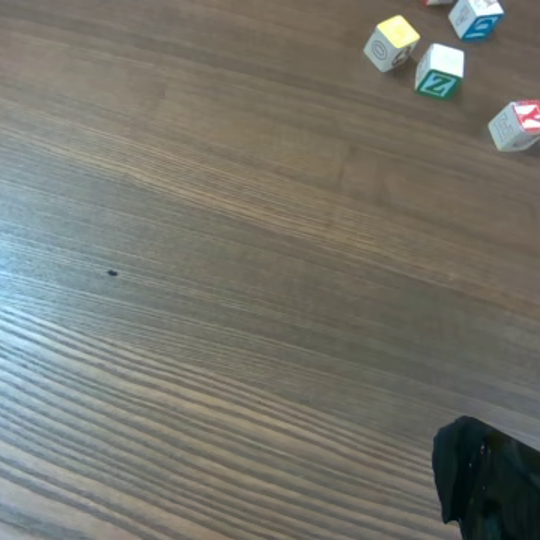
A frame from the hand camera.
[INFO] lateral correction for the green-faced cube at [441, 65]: right
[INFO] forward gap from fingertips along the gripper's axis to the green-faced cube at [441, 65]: 38.4 centimetres
